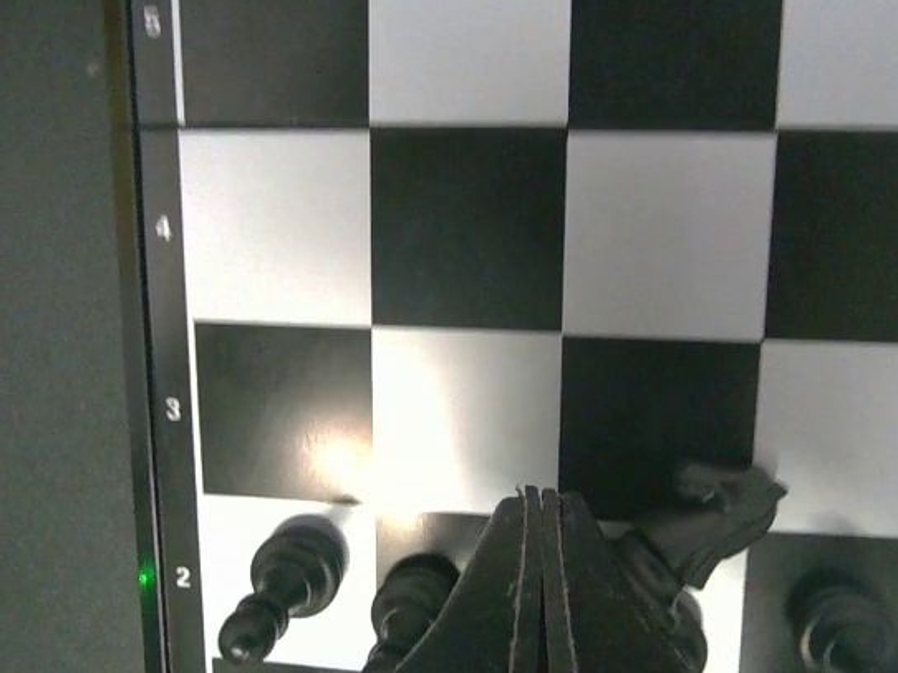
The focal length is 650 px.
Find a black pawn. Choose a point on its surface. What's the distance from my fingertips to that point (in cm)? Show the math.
Where the fingertips would meet: pixel (540, 529), depth ~ 9.6 cm
Black pawn: pixel (299, 567), depth ~ 10.7 cm
Forward = object depth - fingertip depth = 10.7 - 9.6 = 1.1 cm
Right of the fingertips ~ -4.0 cm
Down from the fingertips ~ 1.0 cm
Distance = sqrt(forward**2 + right**2 + down**2) = sqrt(1.1**2 + (-4.0)**2 + 1.0**2) = 4.3 cm
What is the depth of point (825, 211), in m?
0.098
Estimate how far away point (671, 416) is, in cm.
10.5
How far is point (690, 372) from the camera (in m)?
0.103
